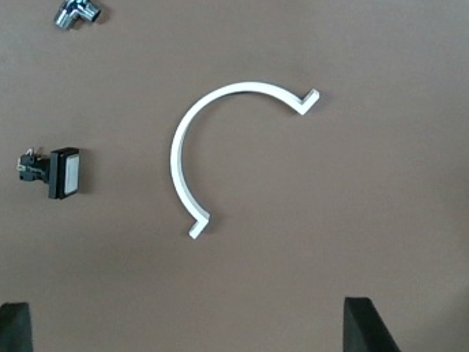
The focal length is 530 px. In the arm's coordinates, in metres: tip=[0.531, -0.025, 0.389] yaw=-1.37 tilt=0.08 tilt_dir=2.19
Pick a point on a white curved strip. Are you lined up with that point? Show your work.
White curved strip: pixel (177, 154)
Spot straight below the gripper: (241, 124)
Offset right in the image ≈ -0.065 m
Offset up in the image ≈ -0.028 m
Image right, in the arm's axes = (cos(yaw), sin(yaw)) = (cos(-1.37), sin(-1.37)) = (0.199, -0.980)
Image up, in the arm's axes = (-sin(yaw), cos(yaw)) = (0.980, 0.199)
Move = offset right · image right + offset up · image up = -0.065 · (0.199, -0.980) + (-0.028) · (0.980, 0.199) = (-0.040, 0.058) m
New position = tip + move = (0.531, -0.025) + (-0.040, 0.058) = (0.491, 0.033) m
Distance to move = √((-0.040)² + 0.058²) = 0.070 m
Lined up (within 0.02 m)? 0.070 ≥ 0.02, so no
